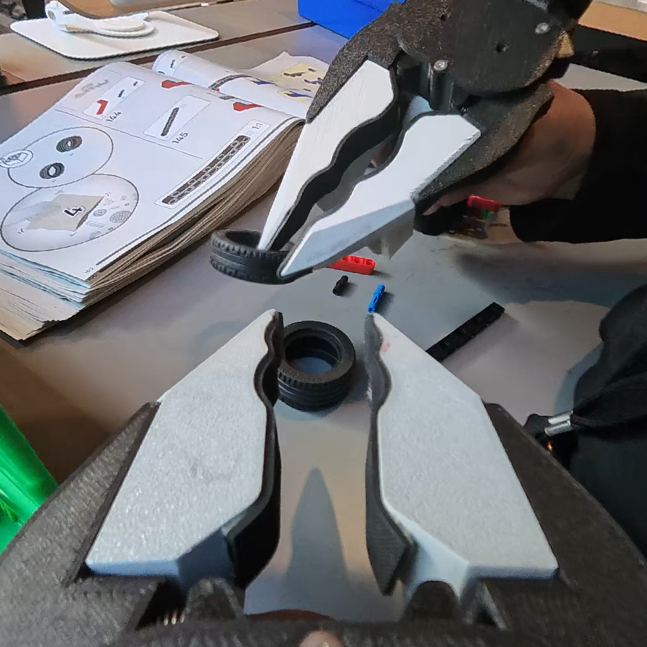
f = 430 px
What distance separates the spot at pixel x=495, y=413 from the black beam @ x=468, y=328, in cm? About 17.2 centimeters, straight-line.
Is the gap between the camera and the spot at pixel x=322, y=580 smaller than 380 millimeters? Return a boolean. true
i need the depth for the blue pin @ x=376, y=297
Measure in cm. 26.9 centimeters from the camera.
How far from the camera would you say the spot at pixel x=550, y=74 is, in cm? Approximately 19.2 centimeters.
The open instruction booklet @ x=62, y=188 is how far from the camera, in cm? The depth is 30.4 centimeters.
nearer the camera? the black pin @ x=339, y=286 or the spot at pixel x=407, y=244 The black pin @ x=339, y=286 is closer.
